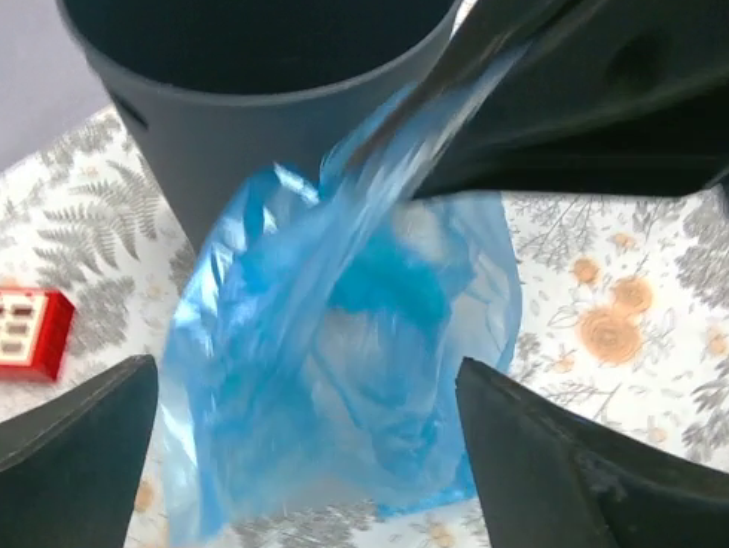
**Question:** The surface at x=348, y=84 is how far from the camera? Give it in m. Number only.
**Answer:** 0.231

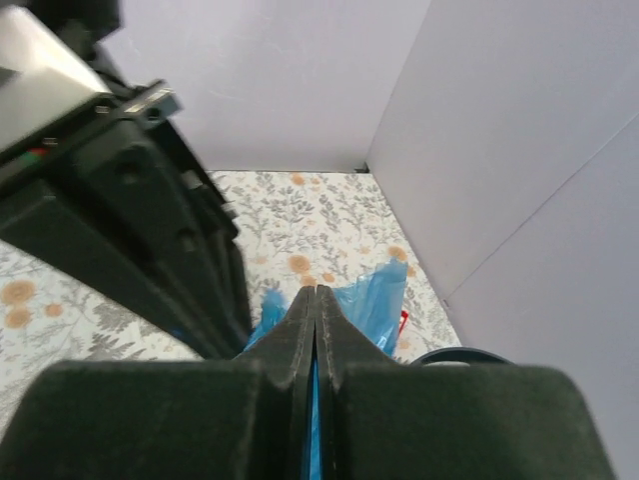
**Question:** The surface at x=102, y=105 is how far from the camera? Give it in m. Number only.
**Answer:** 0.131

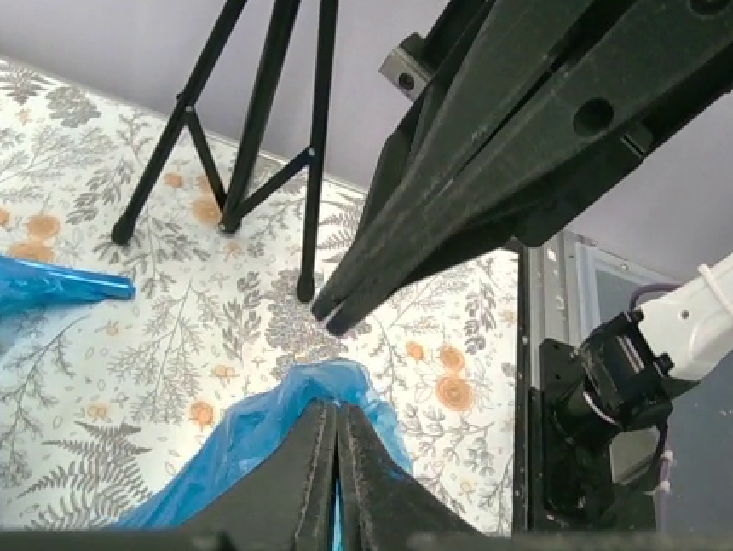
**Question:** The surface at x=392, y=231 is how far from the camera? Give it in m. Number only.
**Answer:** 0.168

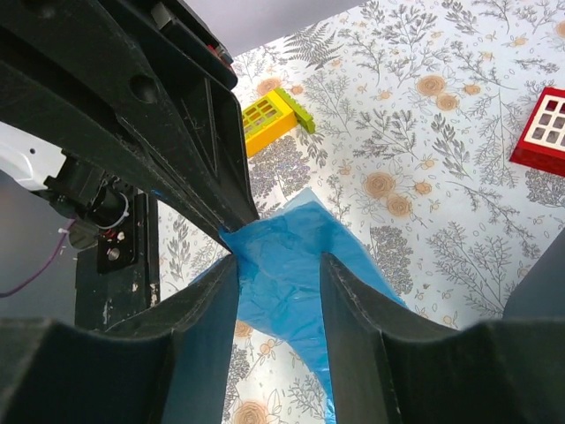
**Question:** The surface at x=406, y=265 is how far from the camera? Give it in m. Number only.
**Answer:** 0.409

